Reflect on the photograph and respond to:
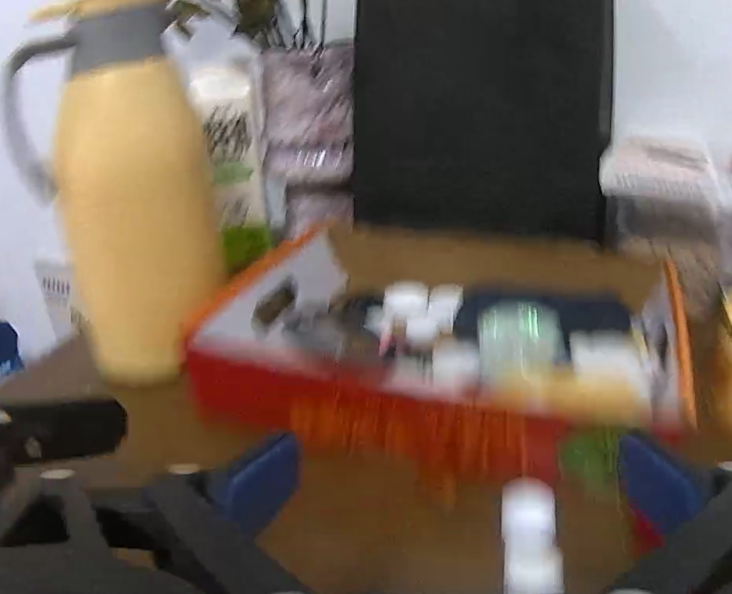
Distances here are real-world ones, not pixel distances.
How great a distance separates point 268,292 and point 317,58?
247 mm

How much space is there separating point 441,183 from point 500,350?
8.94 inches

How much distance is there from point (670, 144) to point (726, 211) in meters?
0.105

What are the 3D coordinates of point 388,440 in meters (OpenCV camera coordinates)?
(0.012, 0.086, 0.341)

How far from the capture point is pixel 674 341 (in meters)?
0.337

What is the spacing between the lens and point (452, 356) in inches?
17.07

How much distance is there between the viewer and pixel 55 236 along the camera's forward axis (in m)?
1.144

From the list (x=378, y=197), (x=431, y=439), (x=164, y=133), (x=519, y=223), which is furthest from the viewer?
(x=378, y=197)

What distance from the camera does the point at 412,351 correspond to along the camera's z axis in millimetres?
446

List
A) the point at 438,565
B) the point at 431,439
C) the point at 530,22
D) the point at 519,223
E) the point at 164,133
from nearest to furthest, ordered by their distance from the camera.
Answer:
the point at 438,565
the point at 431,439
the point at 164,133
the point at 530,22
the point at 519,223

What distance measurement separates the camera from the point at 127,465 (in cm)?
36.3

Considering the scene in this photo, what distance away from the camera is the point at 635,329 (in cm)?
44.9

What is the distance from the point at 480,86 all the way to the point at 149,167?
0.292 metres

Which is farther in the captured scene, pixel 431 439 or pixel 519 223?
pixel 519 223

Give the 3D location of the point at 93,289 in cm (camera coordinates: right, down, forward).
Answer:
(-22.2, -0.6, 43.5)

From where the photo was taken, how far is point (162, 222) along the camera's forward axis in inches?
16.63

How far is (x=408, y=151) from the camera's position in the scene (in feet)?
1.824

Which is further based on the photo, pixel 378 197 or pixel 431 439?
pixel 378 197

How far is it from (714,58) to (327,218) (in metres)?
0.443

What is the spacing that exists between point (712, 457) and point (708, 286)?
195 mm

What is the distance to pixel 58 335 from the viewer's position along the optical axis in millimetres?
1290

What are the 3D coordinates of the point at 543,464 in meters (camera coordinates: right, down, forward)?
(0.097, 0.094, 0.305)
